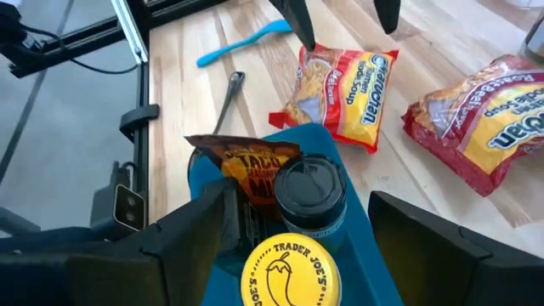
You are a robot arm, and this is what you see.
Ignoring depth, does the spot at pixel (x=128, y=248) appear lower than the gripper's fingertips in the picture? yes
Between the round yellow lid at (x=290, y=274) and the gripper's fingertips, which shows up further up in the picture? the gripper's fingertips
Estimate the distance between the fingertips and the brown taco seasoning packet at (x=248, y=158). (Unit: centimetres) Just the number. 9.4
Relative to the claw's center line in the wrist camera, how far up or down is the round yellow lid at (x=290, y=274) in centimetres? down 4.7
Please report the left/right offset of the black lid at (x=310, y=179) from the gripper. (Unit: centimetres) right 1.3
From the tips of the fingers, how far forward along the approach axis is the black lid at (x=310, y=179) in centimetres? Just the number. 5.5
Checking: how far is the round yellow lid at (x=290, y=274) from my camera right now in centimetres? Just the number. 13.4
